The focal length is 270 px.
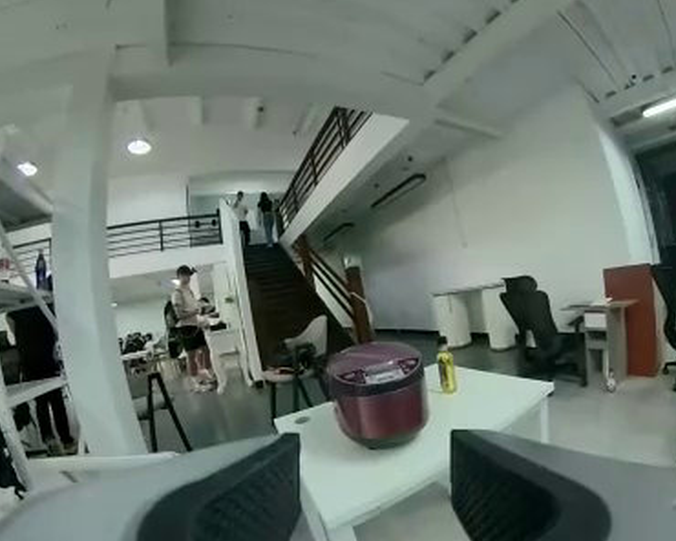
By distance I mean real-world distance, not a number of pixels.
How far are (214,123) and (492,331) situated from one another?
24.403 feet

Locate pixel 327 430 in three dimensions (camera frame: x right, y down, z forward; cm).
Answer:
(-4.0, 49.6, 77.6)

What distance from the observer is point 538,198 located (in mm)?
2449

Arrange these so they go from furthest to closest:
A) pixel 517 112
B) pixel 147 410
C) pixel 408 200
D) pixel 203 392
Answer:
pixel 408 200 → pixel 203 392 → pixel 517 112 → pixel 147 410

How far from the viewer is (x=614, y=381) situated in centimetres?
145.5

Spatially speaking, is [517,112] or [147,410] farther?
[517,112]

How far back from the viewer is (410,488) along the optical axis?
453 millimetres

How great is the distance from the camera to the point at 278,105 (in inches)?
241.03

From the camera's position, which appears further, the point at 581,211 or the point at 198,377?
the point at 198,377

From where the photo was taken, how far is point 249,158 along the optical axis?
22.759ft

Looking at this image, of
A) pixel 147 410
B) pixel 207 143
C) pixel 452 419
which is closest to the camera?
pixel 452 419

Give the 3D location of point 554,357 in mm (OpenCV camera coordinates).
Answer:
(1858, 724, 1874)

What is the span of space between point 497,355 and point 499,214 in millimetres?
1646

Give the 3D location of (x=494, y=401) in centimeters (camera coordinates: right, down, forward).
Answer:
(47.3, 39.6, 70.0)

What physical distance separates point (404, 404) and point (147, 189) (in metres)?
7.76

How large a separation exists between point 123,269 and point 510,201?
24.493 ft

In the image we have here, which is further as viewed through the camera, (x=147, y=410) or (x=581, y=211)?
(x=581, y=211)

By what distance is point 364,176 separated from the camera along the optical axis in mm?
3381

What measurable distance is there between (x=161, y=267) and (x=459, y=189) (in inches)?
250.56

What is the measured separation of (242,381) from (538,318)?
3.64m

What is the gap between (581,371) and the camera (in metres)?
1.80

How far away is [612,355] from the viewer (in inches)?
61.38

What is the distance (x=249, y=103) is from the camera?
19.494 ft
